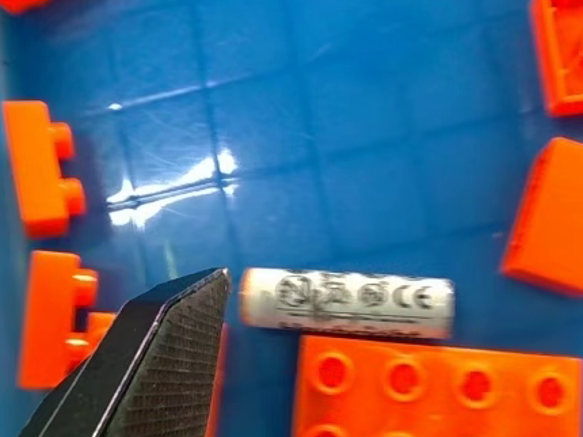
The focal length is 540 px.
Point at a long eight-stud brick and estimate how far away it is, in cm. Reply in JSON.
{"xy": [438, 420], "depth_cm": 11.1}
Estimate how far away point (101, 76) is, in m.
0.151
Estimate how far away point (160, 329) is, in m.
0.073
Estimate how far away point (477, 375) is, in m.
0.112
